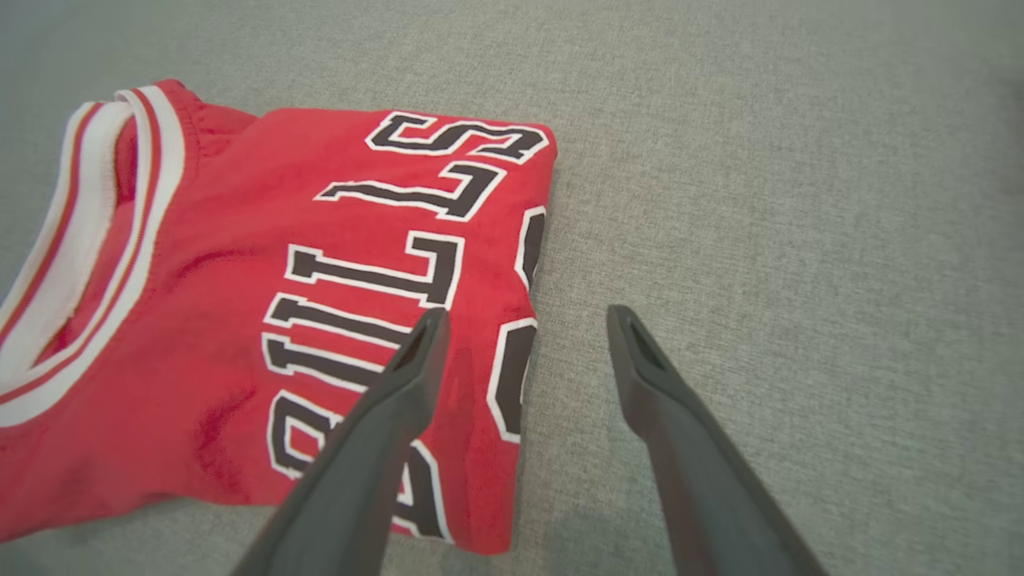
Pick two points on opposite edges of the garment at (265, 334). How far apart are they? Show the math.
Real span ≈ 15.7 cm
Edges: (246, 503), (292, 109)
Apparent span = √((292 - 246)² + (503 - 109)²) = 397 px
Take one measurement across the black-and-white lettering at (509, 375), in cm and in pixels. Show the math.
Real span ≈ 3.5 cm
Edges: (500, 435), (518, 320)
Apparent span = √((518 - 500)² + (435 - 320)²) = 116 px
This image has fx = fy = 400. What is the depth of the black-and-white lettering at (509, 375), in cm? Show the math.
Depth = focal length × real span / apparent span = 400 × 3.5 / 116 = 12.1 cm
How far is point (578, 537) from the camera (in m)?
0.13
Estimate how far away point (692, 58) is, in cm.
21.0
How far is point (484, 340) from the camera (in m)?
0.12
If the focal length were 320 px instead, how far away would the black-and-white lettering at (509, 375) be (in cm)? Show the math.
Depth = focal length × real span / apparent span = 320 × 3.5 / 116 = 9.7 cm
